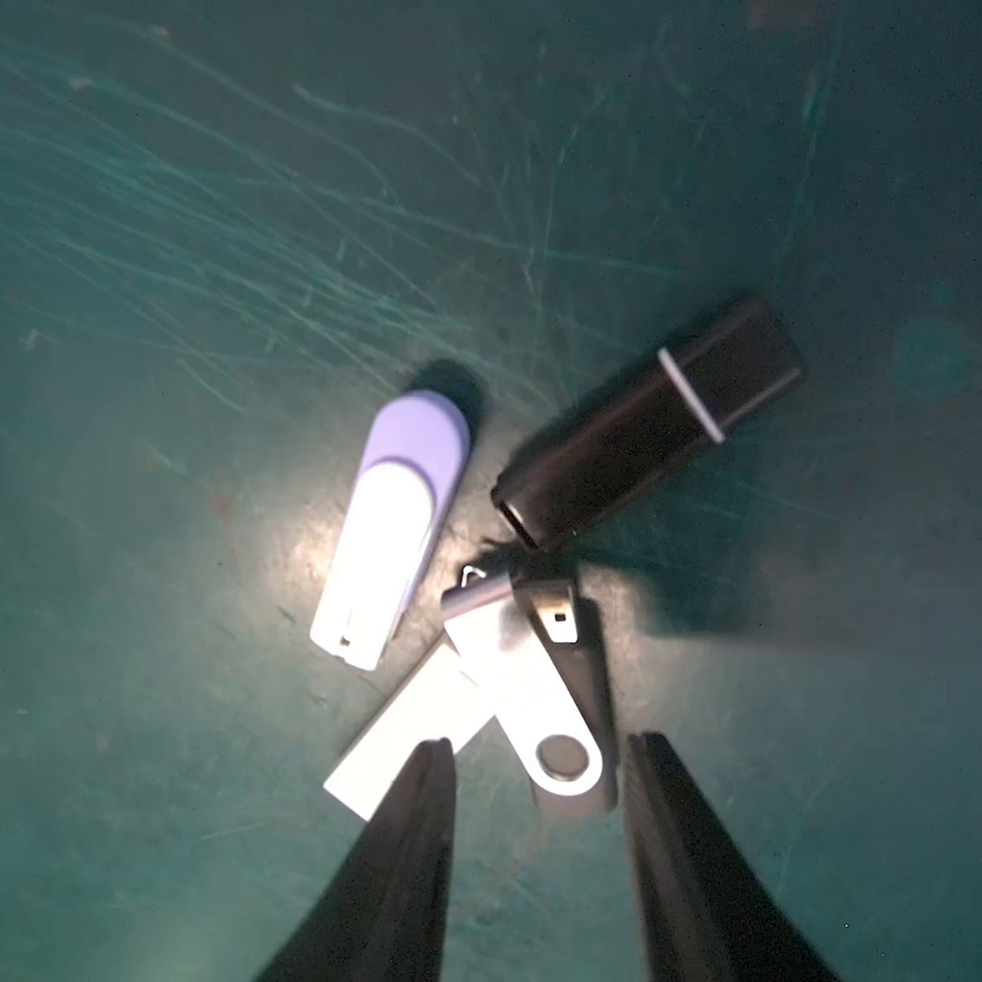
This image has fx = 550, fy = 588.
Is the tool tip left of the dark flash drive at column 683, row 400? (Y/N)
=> Y
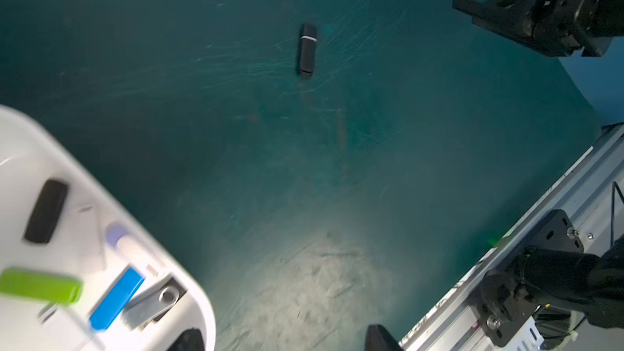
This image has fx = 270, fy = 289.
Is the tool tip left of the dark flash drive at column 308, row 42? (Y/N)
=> Y
